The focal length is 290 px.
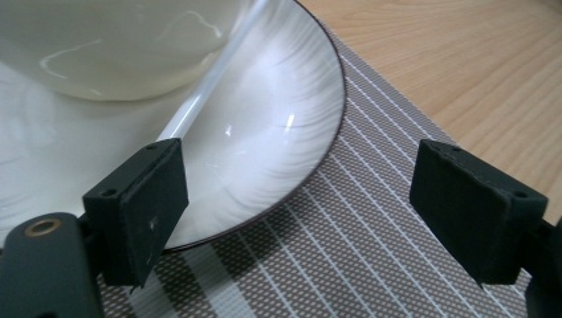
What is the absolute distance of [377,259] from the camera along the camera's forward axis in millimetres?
127

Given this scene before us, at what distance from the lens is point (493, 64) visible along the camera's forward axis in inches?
9.10

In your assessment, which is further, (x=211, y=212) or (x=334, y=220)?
(x=334, y=220)

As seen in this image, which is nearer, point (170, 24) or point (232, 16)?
point (170, 24)

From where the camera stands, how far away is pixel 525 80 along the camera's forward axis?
0.745 feet

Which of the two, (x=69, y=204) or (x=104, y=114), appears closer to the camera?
(x=69, y=204)

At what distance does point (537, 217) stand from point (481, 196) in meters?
0.011

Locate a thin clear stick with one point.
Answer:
(204, 93)

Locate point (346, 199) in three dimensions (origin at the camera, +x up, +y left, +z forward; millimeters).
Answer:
(-20, -32, 141)

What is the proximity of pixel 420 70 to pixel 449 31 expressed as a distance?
0.075 metres

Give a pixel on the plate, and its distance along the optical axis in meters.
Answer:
[279, 159], 0.132 meters

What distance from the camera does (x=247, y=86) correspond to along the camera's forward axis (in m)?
0.160

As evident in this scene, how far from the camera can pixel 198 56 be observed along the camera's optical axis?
11.4 centimetres

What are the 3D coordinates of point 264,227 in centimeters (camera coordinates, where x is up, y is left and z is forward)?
(-3.0, 0.7, 12.6)

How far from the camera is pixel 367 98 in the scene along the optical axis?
0.182 metres

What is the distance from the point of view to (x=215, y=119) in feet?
0.478

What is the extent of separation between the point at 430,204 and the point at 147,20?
0.104 meters

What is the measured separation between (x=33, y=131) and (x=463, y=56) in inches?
11.13

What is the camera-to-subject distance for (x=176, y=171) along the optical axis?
0.090 meters
